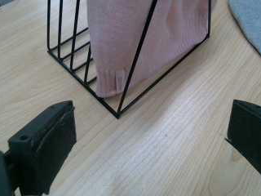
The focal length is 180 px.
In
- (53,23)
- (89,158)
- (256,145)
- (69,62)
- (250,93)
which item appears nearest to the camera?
(256,145)

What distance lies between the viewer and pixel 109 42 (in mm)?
153

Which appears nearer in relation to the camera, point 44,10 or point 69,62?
point 69,62

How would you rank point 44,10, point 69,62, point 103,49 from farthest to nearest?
point 44,10 > point 69,62 > point 103,49

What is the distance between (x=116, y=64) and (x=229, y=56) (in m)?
0.174

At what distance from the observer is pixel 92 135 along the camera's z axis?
0.639 ft

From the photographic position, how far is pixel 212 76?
0.229 m

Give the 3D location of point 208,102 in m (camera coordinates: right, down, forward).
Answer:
(0.092, 0.005, 0.208)

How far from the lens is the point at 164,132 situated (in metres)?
0.192

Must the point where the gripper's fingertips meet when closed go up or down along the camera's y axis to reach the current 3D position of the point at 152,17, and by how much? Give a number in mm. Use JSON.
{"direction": "up", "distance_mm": 76}

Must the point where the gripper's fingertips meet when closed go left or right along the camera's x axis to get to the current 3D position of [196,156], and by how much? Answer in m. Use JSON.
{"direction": "right", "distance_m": 0.055}

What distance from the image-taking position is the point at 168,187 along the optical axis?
163 millimetres

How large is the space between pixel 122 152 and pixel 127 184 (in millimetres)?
30

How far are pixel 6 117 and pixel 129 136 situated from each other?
151mm

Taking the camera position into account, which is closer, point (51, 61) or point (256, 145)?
point (256, 145)

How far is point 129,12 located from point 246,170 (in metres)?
0.177

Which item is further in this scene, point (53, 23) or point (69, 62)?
point (53, 23)

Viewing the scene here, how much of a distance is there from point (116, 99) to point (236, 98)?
0.473 feet

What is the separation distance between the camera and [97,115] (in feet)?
0.680

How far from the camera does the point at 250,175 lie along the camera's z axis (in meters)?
0.164

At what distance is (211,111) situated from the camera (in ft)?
0.662

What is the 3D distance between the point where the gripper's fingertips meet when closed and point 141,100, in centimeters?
10.2

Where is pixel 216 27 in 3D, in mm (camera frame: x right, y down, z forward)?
(139, -114, 282)

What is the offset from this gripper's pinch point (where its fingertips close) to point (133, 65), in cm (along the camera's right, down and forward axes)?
(-0.8, -3.7, 4.9)

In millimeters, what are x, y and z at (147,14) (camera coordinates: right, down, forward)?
(13, -65, 138)

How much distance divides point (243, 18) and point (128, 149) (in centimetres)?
27.5

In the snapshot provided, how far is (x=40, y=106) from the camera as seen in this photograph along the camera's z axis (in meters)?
0.219
